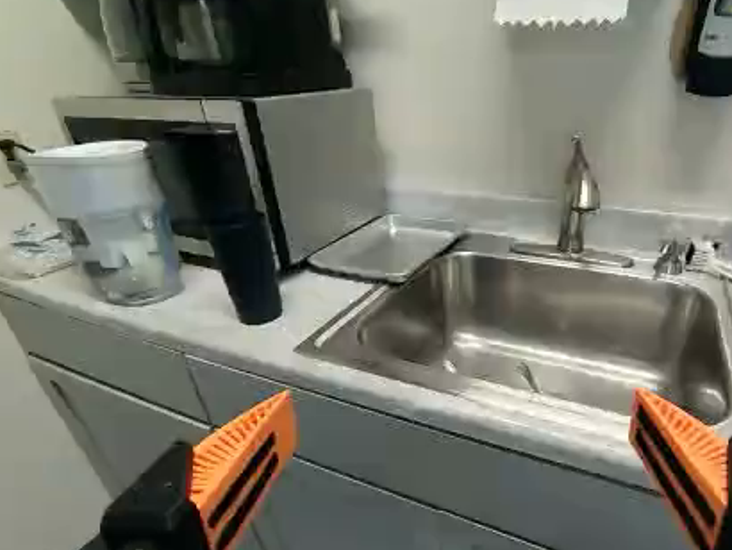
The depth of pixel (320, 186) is 900 millimetres.
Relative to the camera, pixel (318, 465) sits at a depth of 695 millimetres.
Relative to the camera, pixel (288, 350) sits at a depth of 654 millimetres.
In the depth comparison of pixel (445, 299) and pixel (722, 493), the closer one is pixel (722, 493).
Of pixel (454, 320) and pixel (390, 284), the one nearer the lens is pixel (390, 284).
